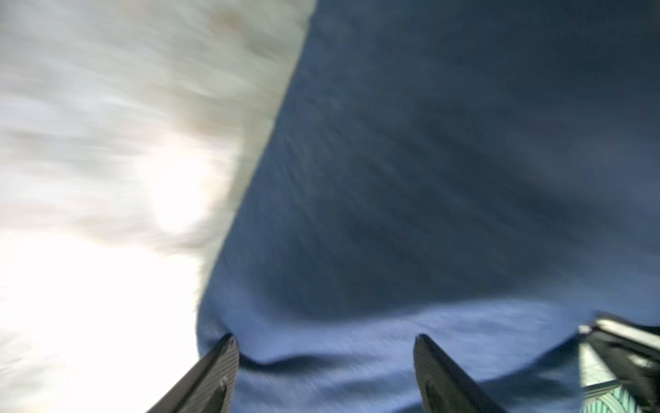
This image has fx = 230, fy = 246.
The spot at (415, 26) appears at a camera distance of 0.072 m.
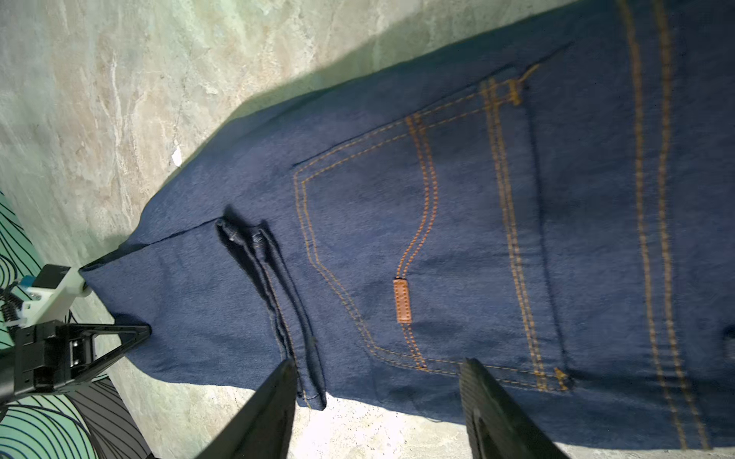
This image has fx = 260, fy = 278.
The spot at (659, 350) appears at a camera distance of 0.114 m.
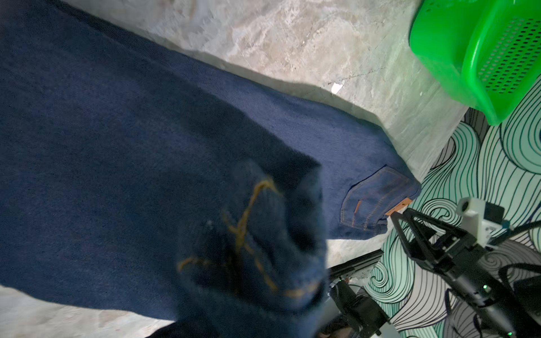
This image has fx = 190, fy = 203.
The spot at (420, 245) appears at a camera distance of 0.302 m.
